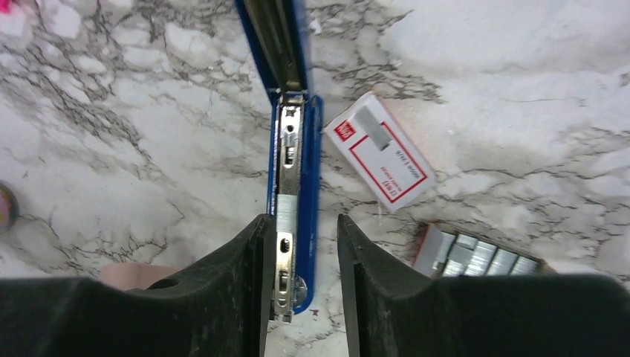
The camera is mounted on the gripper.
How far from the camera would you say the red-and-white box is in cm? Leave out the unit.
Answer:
19.3
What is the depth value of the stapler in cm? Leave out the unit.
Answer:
11.8
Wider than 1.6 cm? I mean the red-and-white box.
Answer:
yep
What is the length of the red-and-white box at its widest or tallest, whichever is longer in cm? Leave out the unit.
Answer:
6.7
